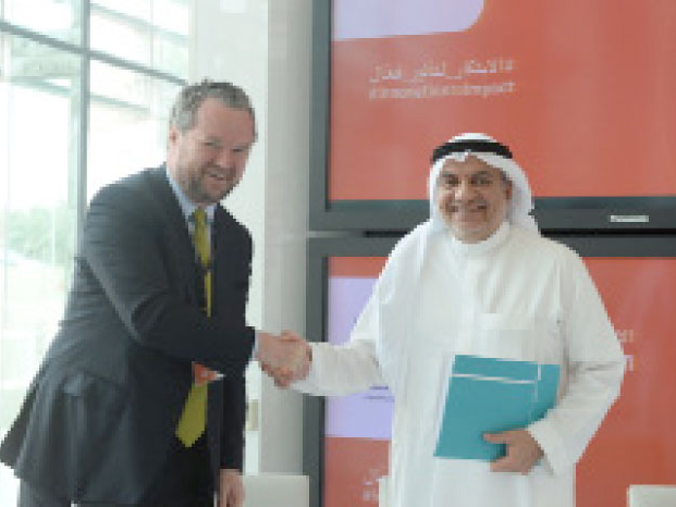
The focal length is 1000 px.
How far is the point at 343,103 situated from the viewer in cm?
421

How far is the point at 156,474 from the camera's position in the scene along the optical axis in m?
2.51

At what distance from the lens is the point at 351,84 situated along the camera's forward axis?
421cm

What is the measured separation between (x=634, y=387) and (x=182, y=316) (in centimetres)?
200

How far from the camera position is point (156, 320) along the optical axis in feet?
8.10

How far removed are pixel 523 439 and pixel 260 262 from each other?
5.56ft

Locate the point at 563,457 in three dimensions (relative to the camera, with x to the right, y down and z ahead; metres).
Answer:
(0.62, 0.56, 2.73)

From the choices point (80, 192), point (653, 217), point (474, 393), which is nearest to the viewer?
point (474, 393)

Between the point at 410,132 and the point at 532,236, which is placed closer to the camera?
the point at 532,236

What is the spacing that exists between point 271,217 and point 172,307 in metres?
1.63

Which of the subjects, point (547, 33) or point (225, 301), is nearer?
point (225, 301)

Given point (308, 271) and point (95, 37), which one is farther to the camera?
point (95, 37)

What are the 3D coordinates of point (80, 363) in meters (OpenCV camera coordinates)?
(-0.65, 0.28, 2.52)

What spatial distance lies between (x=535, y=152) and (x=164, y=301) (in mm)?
1932

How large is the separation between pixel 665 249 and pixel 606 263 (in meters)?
0.22

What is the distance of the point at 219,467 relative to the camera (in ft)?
9.28

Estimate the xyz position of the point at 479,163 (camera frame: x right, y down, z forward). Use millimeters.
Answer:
(402, -255, 2837)

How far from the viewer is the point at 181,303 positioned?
2590 mm

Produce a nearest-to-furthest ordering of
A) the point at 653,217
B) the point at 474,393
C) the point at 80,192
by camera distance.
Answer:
the point at 474,393
the point at 653,217
the point at 80,192

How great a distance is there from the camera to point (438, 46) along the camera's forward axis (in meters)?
4.08

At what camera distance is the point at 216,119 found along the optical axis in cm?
268

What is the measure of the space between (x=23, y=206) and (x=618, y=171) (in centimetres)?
483

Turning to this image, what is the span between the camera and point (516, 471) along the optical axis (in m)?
2.71
